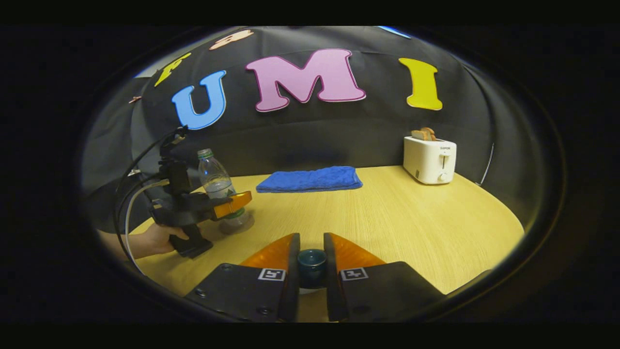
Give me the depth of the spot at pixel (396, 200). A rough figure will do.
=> ~0.36 m
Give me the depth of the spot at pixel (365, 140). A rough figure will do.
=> ~0.56 m
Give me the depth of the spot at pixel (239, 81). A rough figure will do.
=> ~0.45 m
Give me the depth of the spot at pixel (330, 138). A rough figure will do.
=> ~0.57 m
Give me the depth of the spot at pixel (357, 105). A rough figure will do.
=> ~0.49 m
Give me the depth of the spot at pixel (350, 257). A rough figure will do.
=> ~0.09 m
